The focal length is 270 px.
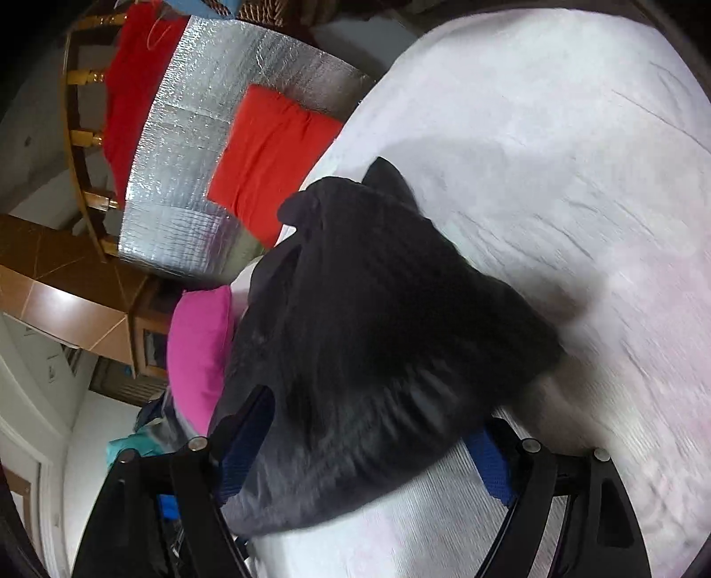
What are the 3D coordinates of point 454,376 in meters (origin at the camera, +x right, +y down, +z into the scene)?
(0.039, 0.026, 0.106)

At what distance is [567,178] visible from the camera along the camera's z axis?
8.7cm

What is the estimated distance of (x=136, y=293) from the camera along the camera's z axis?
807mm

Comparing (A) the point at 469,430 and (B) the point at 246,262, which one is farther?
(B) the point at 246,262

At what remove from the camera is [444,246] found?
0.140 meters

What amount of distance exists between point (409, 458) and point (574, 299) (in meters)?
0.097

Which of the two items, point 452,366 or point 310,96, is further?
point 310,96

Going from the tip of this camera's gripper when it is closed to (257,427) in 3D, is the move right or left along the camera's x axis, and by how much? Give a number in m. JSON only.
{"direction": "left", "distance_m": 0.041}

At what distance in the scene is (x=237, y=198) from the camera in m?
0.674

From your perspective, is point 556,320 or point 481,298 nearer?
point 556,320

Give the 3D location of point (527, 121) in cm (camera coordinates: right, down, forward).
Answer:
(10.0, -11.4, 10.9)

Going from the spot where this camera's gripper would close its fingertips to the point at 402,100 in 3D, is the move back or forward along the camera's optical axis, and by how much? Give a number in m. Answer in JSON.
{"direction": "forward", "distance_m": 0.116}

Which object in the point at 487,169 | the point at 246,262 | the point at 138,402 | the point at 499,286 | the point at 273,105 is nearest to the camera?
the point at 499,286

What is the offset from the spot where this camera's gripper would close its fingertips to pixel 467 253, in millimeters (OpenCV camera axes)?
(57, -69, 9)

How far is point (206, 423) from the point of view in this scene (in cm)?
48.1

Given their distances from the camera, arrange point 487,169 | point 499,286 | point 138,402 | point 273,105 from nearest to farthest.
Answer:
1. point 499,286
2. point 487,169
3. point 273,105
4. point 138,402

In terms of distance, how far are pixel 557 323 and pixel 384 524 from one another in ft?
0.457

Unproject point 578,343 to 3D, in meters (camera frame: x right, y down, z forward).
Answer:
(0.082, 0.011, 0.078)

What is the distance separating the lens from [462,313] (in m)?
0.116

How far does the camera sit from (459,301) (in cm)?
11.9

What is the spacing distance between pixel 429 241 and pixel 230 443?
133 mm

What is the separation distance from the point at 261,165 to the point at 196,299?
365mm

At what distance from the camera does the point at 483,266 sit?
0.416 ft

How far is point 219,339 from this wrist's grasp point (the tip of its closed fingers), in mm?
432

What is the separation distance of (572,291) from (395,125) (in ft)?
0.839

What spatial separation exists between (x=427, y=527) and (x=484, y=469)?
58mm

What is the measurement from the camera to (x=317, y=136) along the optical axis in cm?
49.8
